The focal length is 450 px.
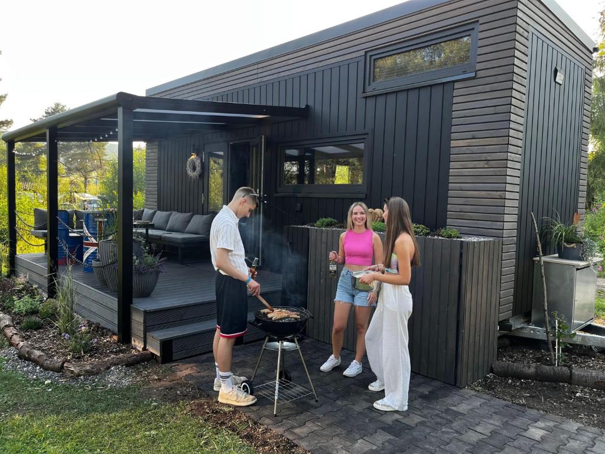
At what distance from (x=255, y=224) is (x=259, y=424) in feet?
14.3

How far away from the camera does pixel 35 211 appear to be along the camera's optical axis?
29.0 ft

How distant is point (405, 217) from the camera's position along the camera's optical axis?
330 centimetres

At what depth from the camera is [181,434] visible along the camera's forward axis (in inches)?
114

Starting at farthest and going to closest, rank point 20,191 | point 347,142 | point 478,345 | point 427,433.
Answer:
point 20,191
point 347,142
point 478,345
point 427,433

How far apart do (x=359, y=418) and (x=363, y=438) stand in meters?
0.29

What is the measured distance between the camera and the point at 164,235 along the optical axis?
7.71 meters

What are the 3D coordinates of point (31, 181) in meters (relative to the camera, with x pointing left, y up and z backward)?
(7.88, 1.33, -12.95)

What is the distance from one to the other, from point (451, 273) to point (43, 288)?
19.4 ft

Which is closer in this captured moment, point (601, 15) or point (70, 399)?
point (70, 399)

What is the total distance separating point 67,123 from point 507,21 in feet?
17.5

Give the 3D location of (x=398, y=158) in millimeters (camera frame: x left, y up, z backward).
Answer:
(-1143, 812, -5297)

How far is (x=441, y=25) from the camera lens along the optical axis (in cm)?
489

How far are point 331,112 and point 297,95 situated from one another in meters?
0.82

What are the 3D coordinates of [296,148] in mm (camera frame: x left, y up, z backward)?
(84, 1179, -6652)

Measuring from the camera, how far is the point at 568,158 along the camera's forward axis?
5.88m

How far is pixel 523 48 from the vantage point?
4457 mm

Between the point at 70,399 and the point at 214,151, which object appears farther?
the point at 214,151

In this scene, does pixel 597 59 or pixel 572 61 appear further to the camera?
pixel 597 59

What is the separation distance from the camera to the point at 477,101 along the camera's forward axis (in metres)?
4.58

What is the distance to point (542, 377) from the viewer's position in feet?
13.4

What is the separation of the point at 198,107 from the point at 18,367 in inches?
127

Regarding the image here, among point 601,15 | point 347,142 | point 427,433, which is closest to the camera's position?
point 427,433
